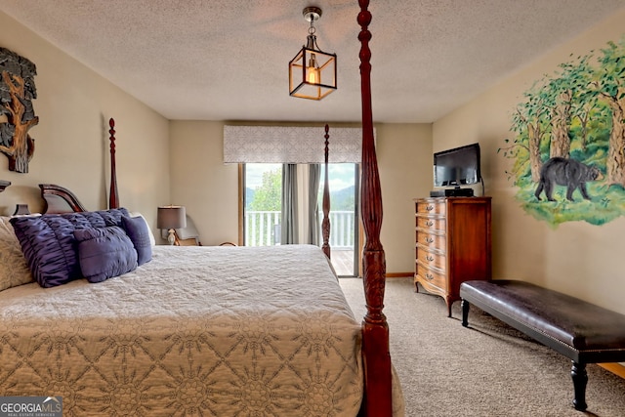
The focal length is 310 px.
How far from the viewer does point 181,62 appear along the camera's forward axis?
272 cm

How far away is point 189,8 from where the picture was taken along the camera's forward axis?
197cm

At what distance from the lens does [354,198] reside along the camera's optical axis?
5121 mm

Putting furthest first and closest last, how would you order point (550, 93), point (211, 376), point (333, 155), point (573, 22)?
point (333, 155) → point (550, 93) → point (573, 22) → point (211, 376)

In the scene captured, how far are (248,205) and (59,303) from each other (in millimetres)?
4199

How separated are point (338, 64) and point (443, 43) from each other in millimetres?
877

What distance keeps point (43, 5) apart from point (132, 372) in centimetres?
230

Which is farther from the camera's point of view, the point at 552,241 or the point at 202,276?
the point at 552,241

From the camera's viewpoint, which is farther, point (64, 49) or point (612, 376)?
point (64, 49)

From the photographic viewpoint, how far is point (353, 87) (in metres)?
3.33

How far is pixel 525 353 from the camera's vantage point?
240 cm

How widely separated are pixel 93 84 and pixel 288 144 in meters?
2.48

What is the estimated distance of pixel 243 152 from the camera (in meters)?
4.64

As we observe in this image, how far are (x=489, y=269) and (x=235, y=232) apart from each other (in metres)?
3.46

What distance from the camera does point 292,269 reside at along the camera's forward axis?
204 centimetres

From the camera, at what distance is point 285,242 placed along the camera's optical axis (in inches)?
209

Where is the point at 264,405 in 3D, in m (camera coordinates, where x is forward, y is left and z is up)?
(1.13, 0.18, -0.73)

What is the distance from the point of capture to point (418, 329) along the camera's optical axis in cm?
288

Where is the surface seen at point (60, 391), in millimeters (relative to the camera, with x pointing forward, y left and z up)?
(1120, 925, -669)

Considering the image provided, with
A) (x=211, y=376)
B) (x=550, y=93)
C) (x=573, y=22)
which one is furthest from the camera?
(x=550, y=93)

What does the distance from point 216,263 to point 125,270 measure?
0.57m

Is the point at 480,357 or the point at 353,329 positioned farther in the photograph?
the point at 480,357

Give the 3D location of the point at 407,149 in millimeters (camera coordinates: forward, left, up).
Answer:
(4891, -1523, 937)
